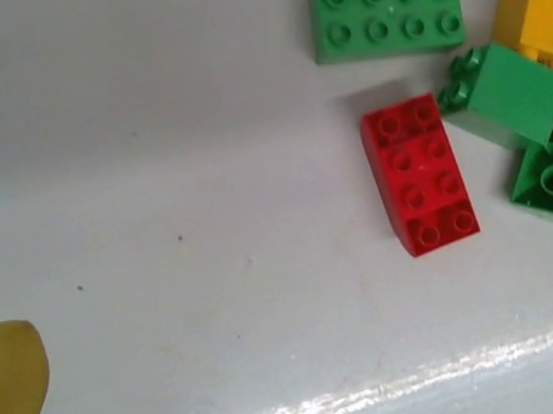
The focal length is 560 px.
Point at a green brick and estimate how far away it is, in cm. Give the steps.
Pixel: (389, 16)
Opposite edges: (313, 24), (461, 8)
Apparent size = sqrt((461 - 313)^2 + (24 - 8)^2) = 149 px
Real size ≈ 6.5 cm
Distance = focal length * real size / apparent size = 560 * 6.5 / 149 = 24.4 cm
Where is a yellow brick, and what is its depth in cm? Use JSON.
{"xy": [547, 4], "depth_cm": 23.6}
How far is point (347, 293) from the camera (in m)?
0.245
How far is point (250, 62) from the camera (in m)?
0.246
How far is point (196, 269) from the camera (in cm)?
23.6
